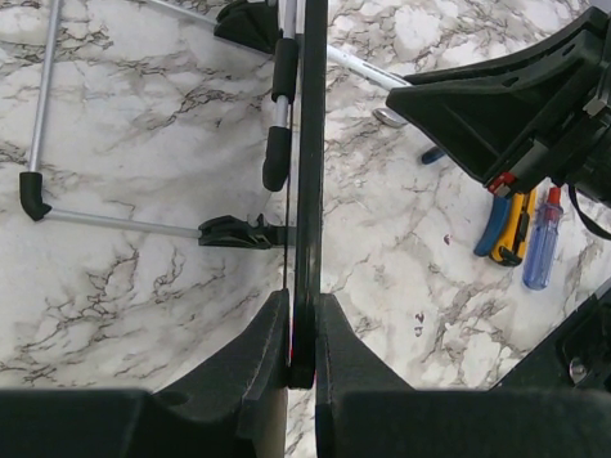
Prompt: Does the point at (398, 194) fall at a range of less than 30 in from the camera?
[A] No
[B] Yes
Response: [B] Yes

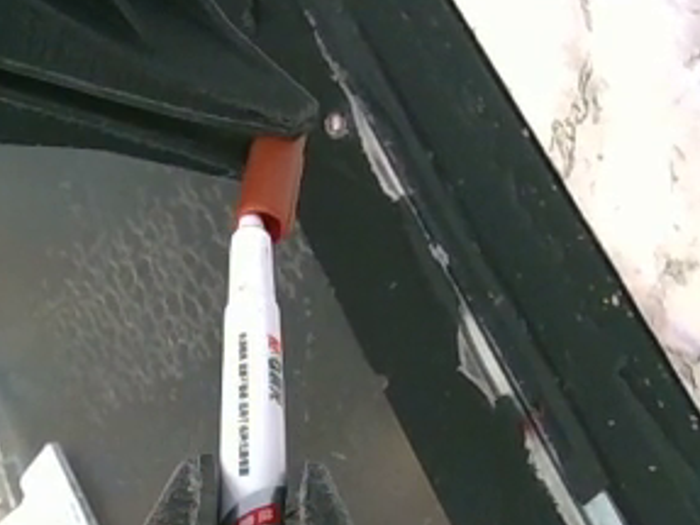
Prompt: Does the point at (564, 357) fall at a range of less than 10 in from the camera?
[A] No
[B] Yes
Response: [A] No

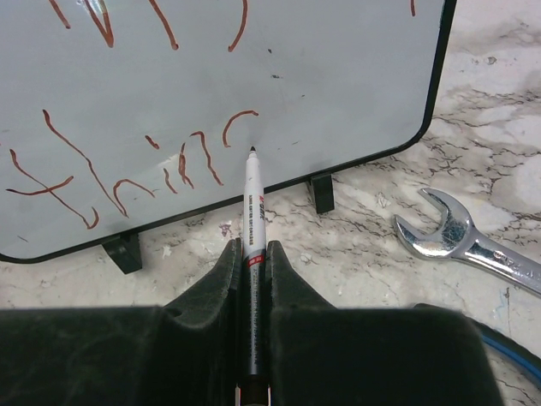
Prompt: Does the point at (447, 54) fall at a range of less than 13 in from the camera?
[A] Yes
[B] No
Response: [A] Yes

